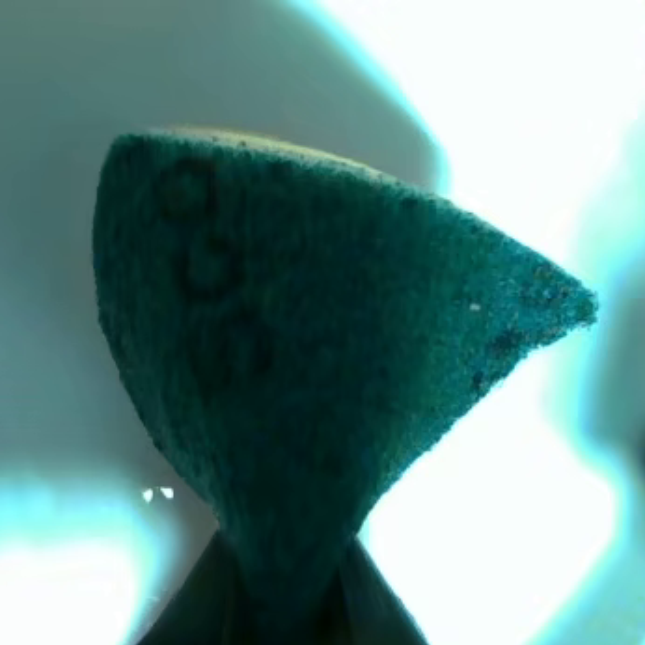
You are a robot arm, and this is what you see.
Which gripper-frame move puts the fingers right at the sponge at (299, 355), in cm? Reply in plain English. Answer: The move is 0.3 cm to the right, 4.0 cm up and 1.0 cm back.
